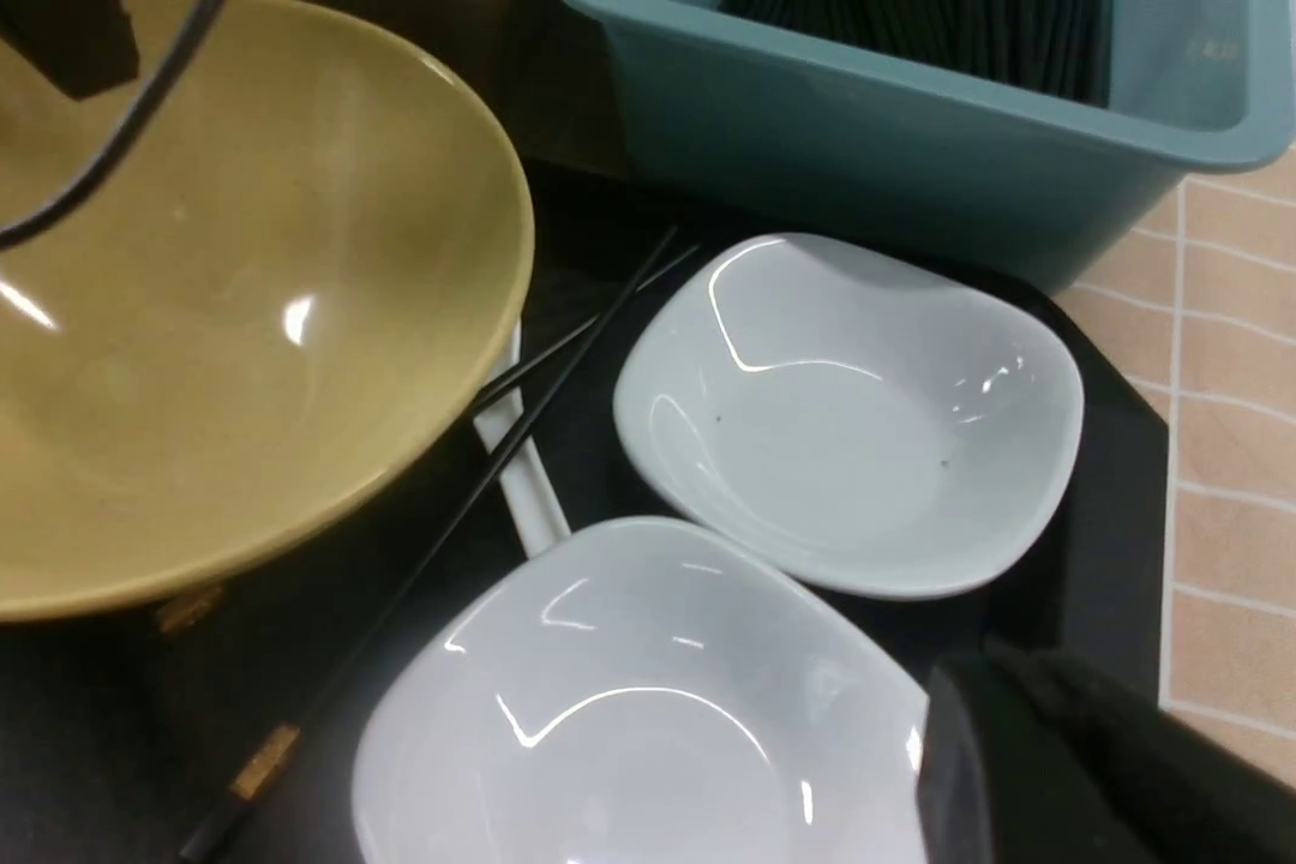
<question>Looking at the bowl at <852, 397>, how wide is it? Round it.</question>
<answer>~13 centimeters</answer>
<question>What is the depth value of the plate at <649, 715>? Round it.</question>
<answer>~30 centimeters</answer>
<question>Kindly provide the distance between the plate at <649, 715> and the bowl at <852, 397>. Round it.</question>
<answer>~14 centimeters</answer>
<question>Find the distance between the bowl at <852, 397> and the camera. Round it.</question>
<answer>~37 centimeters</answer>
